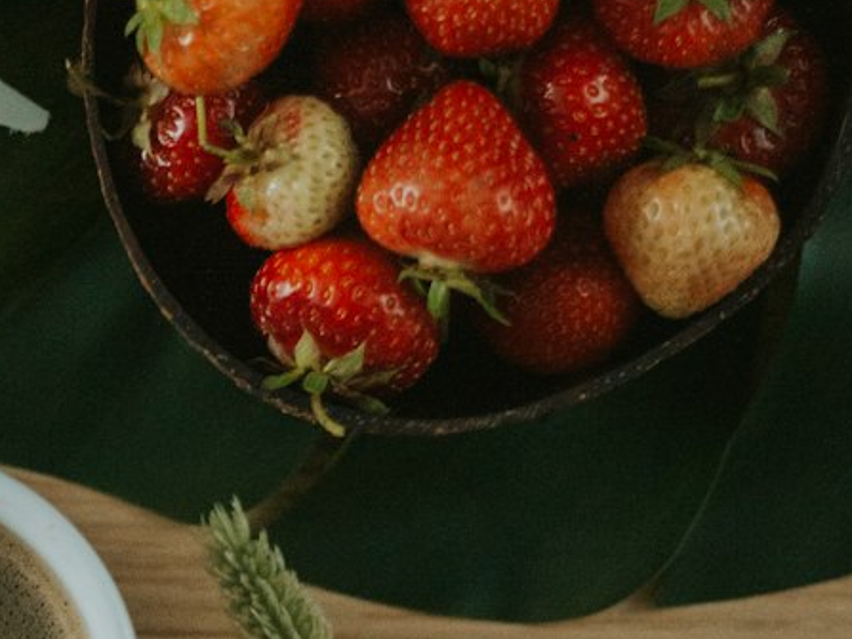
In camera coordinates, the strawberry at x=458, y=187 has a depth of 47.1 centimetres.
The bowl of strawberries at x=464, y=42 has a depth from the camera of 48.1 centimetres.
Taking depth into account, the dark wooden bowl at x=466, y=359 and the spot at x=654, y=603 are 5.3 centimetres apart.
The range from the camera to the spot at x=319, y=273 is 48.0 centimetres.
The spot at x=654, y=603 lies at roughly 51.5 centimetres from the camera.
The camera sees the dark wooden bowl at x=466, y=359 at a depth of 50.3 centimetres.
